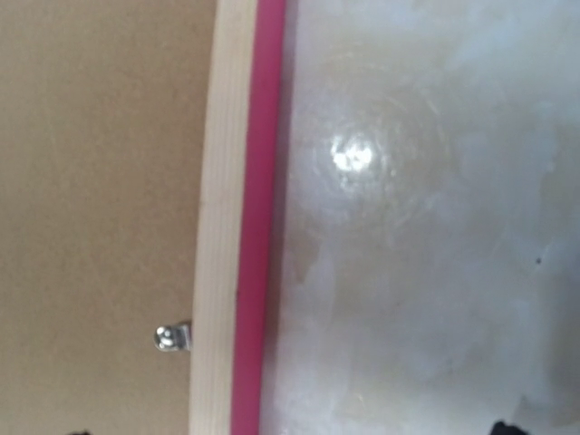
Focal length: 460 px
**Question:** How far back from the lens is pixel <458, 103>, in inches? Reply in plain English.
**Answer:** I'd say 4.8 in.

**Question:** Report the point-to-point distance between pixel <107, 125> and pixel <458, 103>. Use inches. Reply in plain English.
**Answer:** Close to 4.5 in.

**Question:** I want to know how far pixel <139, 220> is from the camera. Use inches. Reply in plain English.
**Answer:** Its depth is about 5.8 in.

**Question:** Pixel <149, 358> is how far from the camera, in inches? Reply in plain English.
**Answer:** Depth: 5.7 in.

